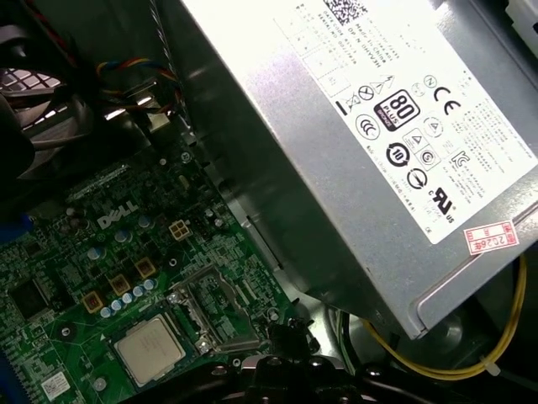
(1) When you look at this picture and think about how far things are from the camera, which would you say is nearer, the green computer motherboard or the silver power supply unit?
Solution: the silver power supply unit
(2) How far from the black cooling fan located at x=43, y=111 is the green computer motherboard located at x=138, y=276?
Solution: approximately 0.118 m
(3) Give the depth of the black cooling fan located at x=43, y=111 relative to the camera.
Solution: approximately 0.127 m
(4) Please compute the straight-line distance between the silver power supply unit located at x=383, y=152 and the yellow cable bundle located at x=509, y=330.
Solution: approximately 0.128 m
